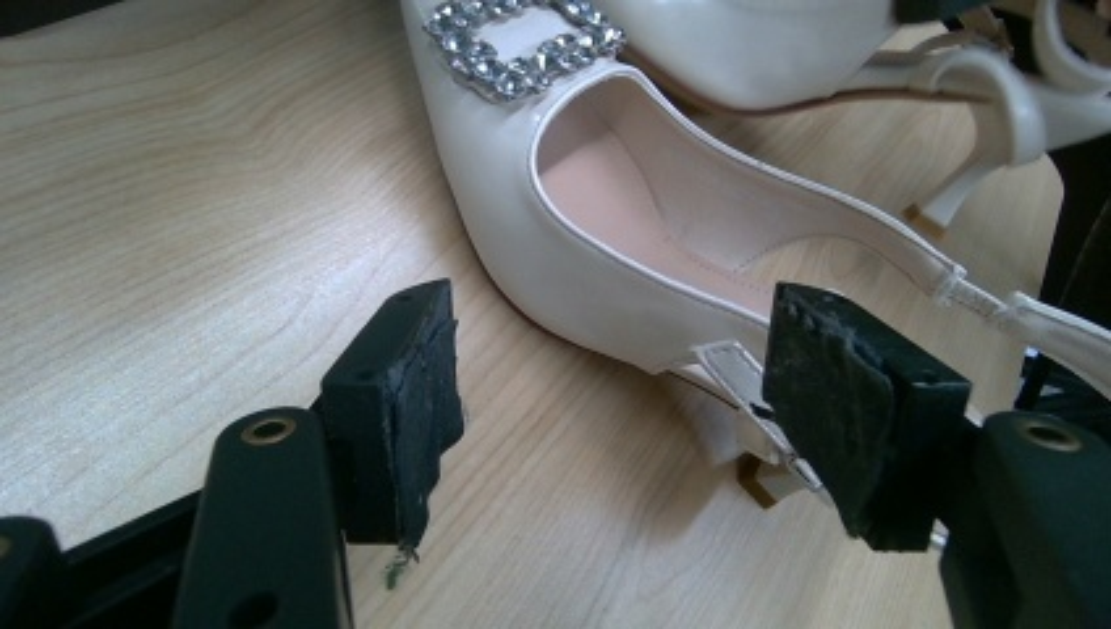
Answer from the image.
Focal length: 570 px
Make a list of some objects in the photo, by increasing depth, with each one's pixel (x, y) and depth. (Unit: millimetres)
1. white high heel shoe: [1070, 45]; 190 mm
2. white high heel shoe: [742, 58]; 199 mm
3. white high heel shoe: [609, 218]; 205 mm

